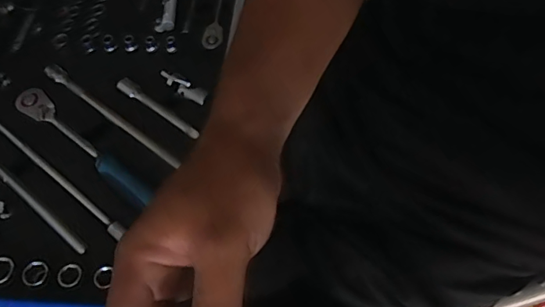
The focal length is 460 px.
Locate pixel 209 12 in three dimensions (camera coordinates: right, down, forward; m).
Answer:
(-0.080, -0.179, 0.586)

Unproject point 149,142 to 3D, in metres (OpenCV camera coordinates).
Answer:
(-0.127, -0.012, 0.480)

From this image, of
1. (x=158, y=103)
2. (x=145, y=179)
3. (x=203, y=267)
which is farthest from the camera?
(x=158, y=103)

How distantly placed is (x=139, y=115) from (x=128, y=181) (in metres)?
0.10

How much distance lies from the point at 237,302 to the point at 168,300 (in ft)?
0.16

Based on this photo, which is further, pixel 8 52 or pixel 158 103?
pixel 8 52

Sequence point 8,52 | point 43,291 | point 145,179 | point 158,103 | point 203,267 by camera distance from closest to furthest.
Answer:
point 203,267, point 43,291, point 145,179, point 158,103, point 8,52

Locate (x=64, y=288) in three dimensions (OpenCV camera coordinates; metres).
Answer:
(-0.178, 0.115, 0.396)

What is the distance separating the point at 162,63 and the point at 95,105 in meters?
0.09

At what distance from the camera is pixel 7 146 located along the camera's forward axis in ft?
1.64

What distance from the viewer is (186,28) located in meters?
0.57

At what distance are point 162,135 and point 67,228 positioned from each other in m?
0.13

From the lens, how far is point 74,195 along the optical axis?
45.4 centimetres

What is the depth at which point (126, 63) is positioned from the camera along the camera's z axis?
0.55m

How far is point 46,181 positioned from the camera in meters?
0.47

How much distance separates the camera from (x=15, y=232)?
0.43 m

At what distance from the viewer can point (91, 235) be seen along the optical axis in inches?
16.98

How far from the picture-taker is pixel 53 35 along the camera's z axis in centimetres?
57.1

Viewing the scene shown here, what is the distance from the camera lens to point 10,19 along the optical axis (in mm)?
604

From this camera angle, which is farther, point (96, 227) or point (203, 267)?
point (96, 227)

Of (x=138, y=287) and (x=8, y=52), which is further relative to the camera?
(x=8, y=52)

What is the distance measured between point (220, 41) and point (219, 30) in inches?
0.82

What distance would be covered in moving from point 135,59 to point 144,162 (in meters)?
0.15
